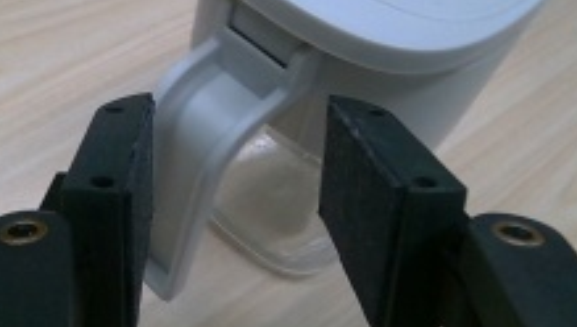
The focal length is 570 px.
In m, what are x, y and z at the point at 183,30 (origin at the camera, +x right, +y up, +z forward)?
(-0.048, 0.061, 0.256)

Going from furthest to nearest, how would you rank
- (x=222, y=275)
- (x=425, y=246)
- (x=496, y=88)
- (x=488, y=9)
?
(x=496, y=88)
(x=222, y=275)
(x=488, y=9)
(x=425, y=246)

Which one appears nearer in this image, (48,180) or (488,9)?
(488,9)

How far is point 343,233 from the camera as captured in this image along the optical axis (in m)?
0.103

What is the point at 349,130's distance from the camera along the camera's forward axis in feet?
0.326

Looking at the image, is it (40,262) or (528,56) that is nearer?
(40,262)

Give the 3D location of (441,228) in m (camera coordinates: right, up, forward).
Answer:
(0.021, -0.009, 0.085)

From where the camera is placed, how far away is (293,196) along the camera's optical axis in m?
0.219

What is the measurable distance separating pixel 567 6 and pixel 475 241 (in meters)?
0.301

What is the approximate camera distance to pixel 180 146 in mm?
124

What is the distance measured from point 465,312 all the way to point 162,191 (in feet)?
0.241

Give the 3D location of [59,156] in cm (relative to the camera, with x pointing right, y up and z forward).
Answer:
(-8.5, 0.2, 20.3)

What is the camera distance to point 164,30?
25.3 cm

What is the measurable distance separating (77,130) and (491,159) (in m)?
0.170

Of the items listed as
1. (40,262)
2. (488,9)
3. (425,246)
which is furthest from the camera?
(488,9)

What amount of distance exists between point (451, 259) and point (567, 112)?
226 millimetres

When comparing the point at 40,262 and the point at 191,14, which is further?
the point at 191,14

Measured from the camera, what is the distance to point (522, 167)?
0.255m

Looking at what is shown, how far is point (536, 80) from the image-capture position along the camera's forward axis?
0.953 ft

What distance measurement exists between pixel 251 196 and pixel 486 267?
0.478 feet

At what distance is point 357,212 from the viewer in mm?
97

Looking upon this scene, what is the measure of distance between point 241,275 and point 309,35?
108 millimetres

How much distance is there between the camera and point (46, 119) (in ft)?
0.691
